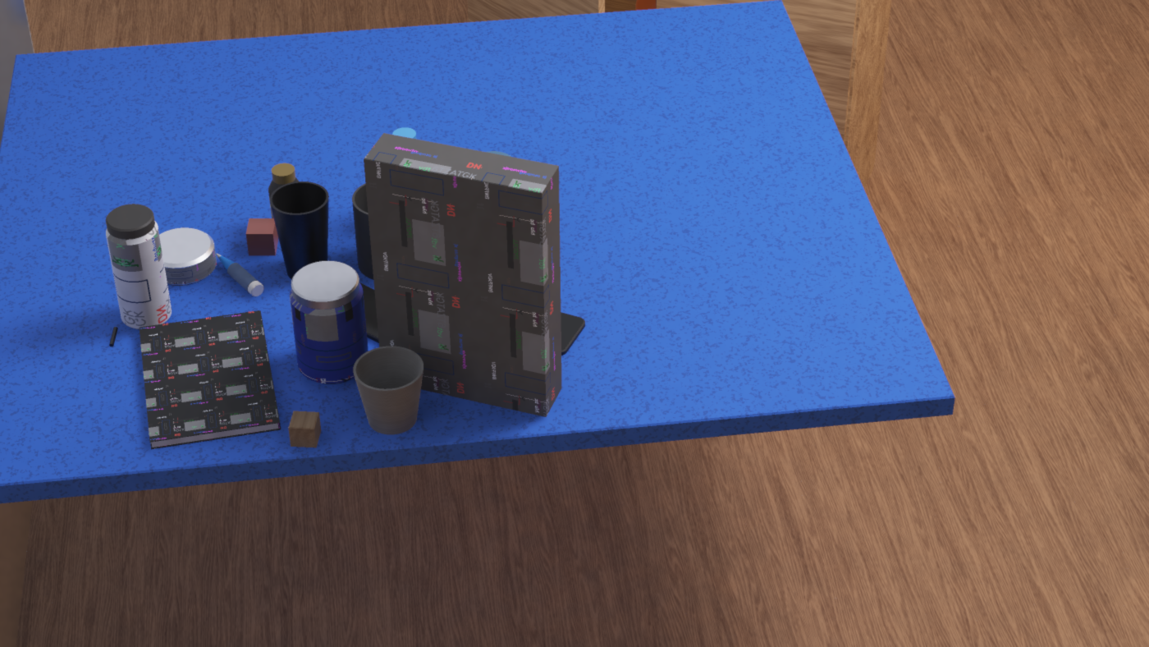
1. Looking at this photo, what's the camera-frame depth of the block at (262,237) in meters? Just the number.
2.57
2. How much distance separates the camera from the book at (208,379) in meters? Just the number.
2.38
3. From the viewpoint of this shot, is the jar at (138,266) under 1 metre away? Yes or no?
No
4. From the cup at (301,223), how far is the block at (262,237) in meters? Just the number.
0.12
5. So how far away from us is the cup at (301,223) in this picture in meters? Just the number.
2.48
